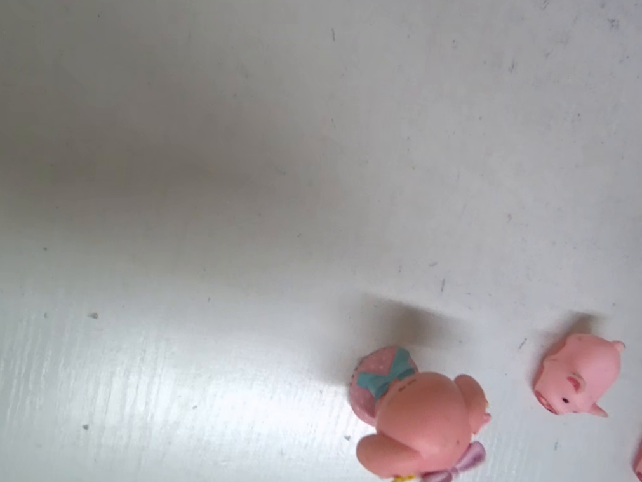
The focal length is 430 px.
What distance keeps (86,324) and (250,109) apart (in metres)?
0.104

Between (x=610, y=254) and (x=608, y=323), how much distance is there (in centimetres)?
3.9

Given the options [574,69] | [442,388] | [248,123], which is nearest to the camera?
[442,388]

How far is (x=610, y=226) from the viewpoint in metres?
0.229

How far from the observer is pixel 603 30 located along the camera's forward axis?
0.218 meters

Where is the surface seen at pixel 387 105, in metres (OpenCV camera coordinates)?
(0.031, -0.056, 0.196)

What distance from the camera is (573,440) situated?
0.771 ft

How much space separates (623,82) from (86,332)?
0.285 metres

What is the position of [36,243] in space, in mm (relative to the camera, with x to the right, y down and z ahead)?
(-106, 2, 171)

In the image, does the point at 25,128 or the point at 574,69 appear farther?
the point at 574,69

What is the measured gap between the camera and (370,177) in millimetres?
196

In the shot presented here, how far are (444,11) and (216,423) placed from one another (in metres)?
0.202

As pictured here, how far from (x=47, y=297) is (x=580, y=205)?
0.837 ft

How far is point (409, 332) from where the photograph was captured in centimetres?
20.6

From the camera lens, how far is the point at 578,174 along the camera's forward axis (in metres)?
0.222

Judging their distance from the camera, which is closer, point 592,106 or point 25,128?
point 25,128

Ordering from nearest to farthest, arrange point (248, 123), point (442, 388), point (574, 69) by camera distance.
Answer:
1. point (442, 388)
2. point (248, 123)
3. point (574, 69)

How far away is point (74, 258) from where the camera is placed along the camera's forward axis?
17.4 cm

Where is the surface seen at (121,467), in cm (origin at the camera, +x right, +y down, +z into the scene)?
(-8.4, 9.1, 18.2)

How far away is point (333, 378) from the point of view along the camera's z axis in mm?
199

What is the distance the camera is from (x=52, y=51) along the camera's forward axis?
6.64 inches

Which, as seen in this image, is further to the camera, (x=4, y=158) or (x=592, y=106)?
(x=592, y=106)

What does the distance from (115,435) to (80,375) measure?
0.091 ft
